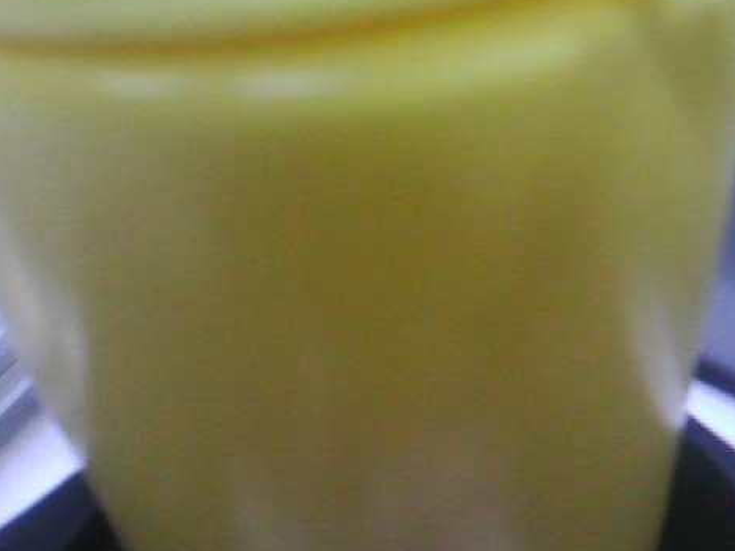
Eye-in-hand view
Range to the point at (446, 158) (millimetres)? 119 millimetres
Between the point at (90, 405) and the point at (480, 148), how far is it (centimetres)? 7.7 centimetres
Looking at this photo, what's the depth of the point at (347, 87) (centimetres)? 9.8 centimetres
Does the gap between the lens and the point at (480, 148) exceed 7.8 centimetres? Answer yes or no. yes
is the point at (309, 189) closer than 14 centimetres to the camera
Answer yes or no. yes
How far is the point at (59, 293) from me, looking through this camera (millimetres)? 89 millimetres
